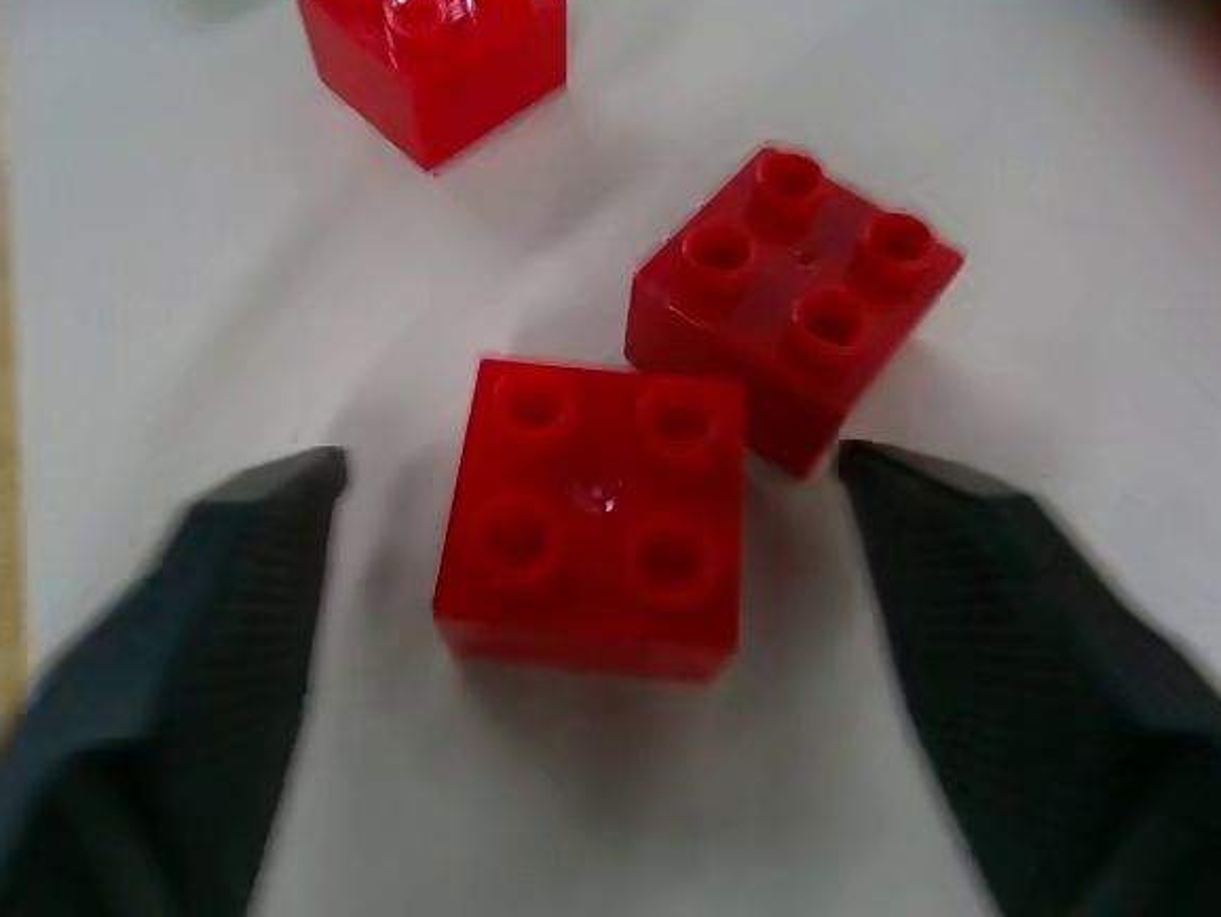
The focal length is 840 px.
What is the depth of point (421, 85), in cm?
12.5
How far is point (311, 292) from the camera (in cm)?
12.8
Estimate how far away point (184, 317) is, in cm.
12.5
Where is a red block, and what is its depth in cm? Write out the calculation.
Position in the image: (594, 531)
Endpoints: (581, 669), (609, 370)
Size in the image = sqrt((609 - 581)**2 + (669 - 370)**2) = 300 px
Physical size ~ 3.4 cm
Depth = focal length * physical size / size in the image = 840 * 3.4 / 300 = 9.5 cm
